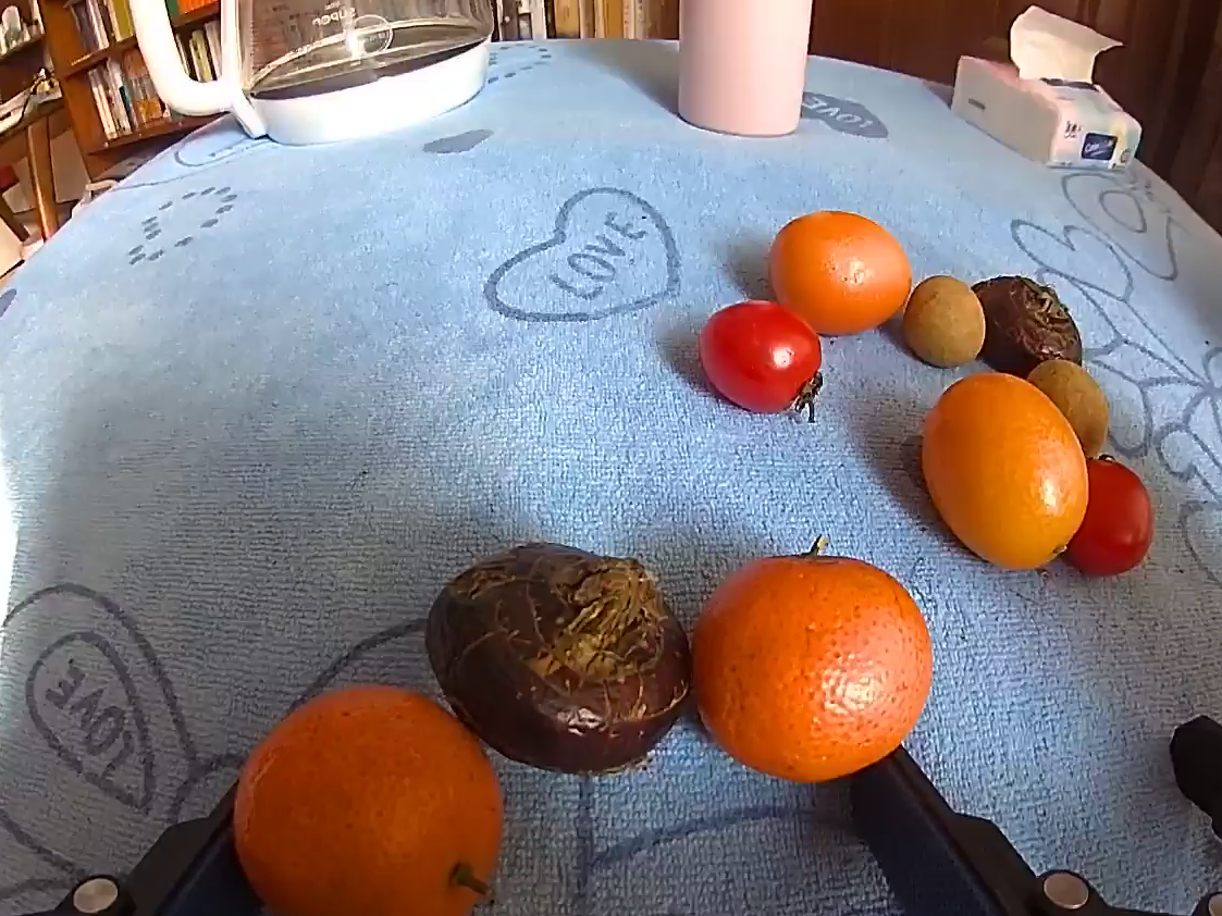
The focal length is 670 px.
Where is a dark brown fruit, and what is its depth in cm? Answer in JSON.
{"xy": [559, 656], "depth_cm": 9.2}
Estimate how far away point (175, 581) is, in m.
0.13
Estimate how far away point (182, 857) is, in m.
0.07
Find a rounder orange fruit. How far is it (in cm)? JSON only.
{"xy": [840, 270], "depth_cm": 15.8}
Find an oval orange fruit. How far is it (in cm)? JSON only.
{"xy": [1002, 471], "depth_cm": 11.4}
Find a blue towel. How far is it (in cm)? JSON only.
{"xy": [323, 453], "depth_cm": 15.3}
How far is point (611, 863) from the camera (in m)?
0.10
